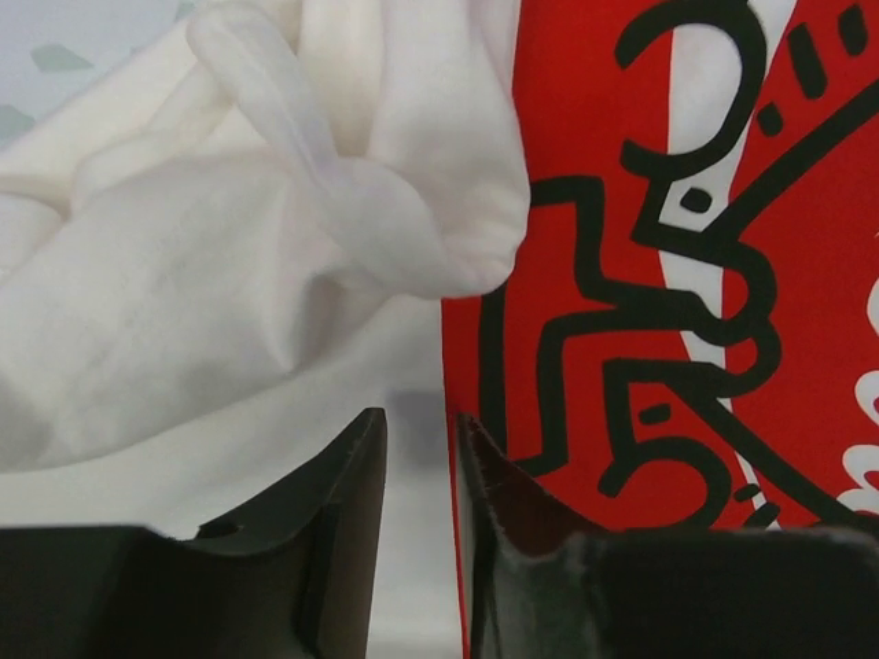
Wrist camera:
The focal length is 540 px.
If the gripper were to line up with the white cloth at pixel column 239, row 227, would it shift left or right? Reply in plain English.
Compared with the jaws, the white cloth at pixel column 239, row 227 is off to the left.

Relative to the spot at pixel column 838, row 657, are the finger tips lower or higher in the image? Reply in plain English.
The finger tips are higher in the image.

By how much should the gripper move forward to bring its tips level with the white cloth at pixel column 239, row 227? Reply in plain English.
For the fingertips to be even with the white cloth at pixel column 239, row 227, the arm must advance 0.024 m.

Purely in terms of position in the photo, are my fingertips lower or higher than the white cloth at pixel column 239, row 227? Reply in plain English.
In the photo, the fingertips appear lower than the white cloth at pixel column 239, row 227.

